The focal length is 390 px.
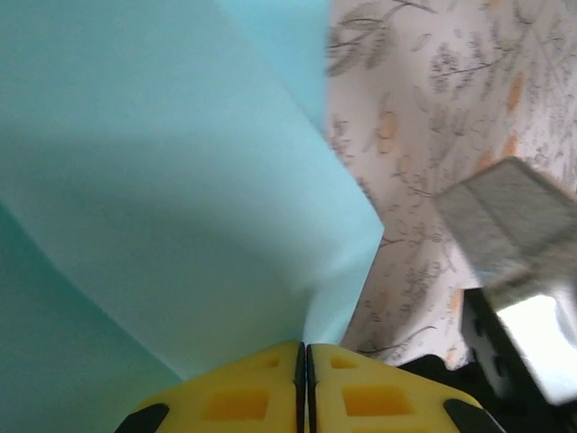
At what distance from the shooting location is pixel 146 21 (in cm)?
6.3

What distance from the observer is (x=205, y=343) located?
8.7 cm

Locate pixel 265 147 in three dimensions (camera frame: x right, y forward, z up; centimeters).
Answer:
(-0.5, 8.4, 1.5)

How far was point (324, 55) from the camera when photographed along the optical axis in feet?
0.312

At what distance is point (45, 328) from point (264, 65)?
0.064 m

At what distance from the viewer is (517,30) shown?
18.6 centimetres

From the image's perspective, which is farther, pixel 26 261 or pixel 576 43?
pixel 576 43

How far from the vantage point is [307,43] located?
0.295 ft

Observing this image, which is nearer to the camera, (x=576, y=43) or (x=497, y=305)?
(x=497, y=305)

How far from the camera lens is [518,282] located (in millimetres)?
66

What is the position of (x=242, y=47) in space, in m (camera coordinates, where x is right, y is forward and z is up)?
(-0.009, 0.077, 0.033)

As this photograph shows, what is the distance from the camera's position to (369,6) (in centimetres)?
10.2

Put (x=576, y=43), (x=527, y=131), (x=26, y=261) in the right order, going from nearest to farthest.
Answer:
1. (x=26, y=261)
2. (x=527, y=131)
3. (x=576, y=43)

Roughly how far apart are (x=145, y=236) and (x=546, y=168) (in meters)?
0.341

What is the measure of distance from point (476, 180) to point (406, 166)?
1.95 inches

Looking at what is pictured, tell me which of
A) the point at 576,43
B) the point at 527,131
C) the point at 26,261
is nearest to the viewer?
the point at 26,261

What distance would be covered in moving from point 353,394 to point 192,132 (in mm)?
56

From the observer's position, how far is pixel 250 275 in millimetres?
88

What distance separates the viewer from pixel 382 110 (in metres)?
0.119

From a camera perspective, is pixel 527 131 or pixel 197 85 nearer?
pixel 197 85

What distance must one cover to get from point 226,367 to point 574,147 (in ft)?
1.448

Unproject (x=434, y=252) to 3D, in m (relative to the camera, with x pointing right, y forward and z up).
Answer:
(0.068, 0.181, -0.017)
